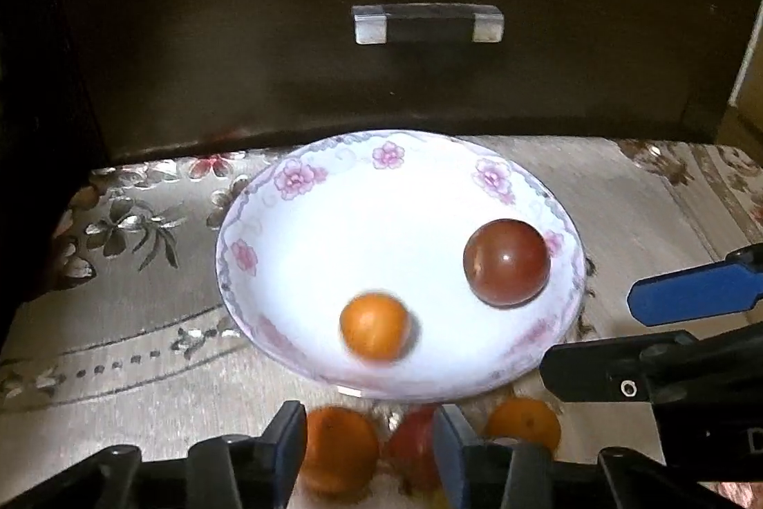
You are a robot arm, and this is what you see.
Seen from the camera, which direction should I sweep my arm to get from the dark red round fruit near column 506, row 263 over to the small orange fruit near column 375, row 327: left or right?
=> left
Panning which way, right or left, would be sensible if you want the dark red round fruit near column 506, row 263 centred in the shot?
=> right
